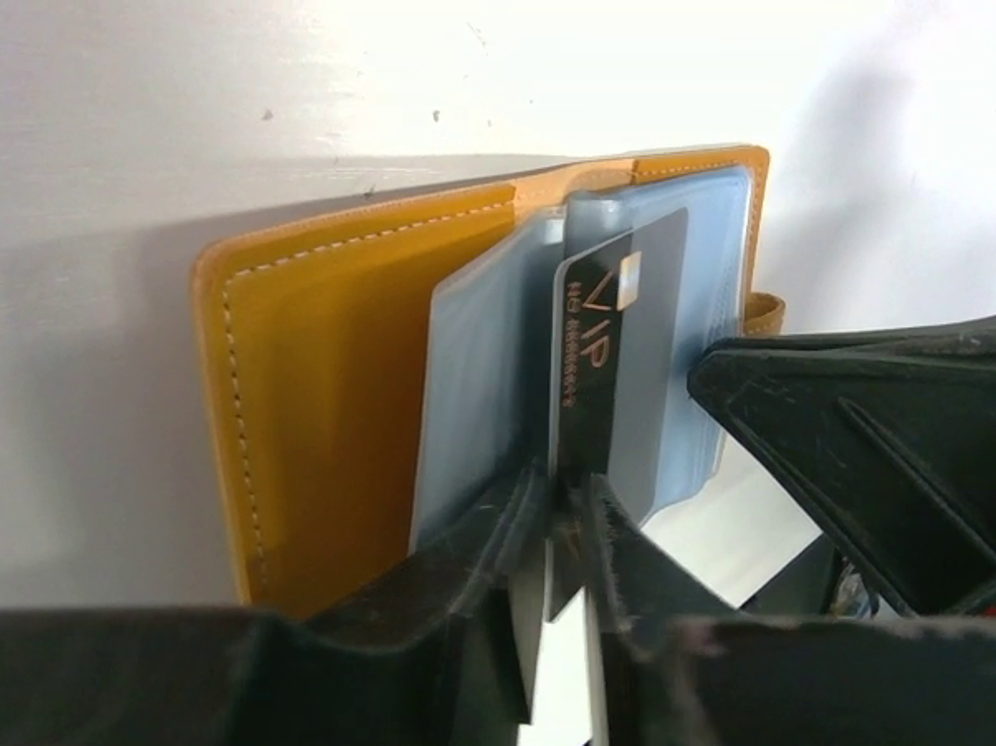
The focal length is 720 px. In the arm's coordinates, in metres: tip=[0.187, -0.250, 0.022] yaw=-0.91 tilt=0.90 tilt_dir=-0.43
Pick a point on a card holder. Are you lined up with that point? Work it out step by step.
Card holder: pixel (313, 288)
Where the gripper would land, going straight down: (561, 484)
Error right in the image ≈ -0.042 m
Error up in the image ≈ 0.054 m
Image right, in the arm's axes = (cos(yaw), sin(yaw)) = (cos(-0.91), sin(-0.91)) = (0.614, -0.790)
Image up, in the arm's axes = (-sin(yaw), cos(yaw)) = (0.790, 0.614)
Move = error right * image right + error up * image up = -0.042 * (0.614, -0.790) + 0.054 * (0.790, 0.614) = (0.017, 0.066) m
Goal = tip + move = (0.187, -0.250) + (0.017, 0.066) = (0.204, -0.184) m
Distance to move = sqrt(0.017^2 + 0.066^2) = 0.068 m
Lined up (within 0.02 m)? 0.068 >= 0.02, so no
